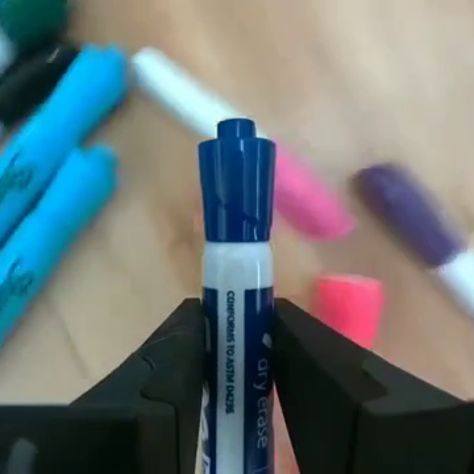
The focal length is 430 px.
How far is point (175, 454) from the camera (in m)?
0.06
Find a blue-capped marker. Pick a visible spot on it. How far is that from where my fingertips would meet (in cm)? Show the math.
Where the fingertips would meet: at (236, 311), depth ≈ 10.9 cm
Blue-capped marker: at (236, 250), depth ≈ 9.2 cm
Forward = object depth - fingertip depth = 9.2 - 10.9 = -1.7 cm
Right of the fingertips ≈ -0.2 cm
Down from the fingertips ≈ -1.6 cm
Straight-line distance = √(forward² + right² + down²) = √((-1.7)² + (-0.2)² + (-1.6)²) = 2.3 cm
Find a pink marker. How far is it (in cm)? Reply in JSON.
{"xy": [307, 195], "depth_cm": 13.6}
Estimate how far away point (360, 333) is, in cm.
13.4
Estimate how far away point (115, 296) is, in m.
0.15
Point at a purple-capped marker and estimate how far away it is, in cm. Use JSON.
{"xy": [457, 263], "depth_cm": 13.2}
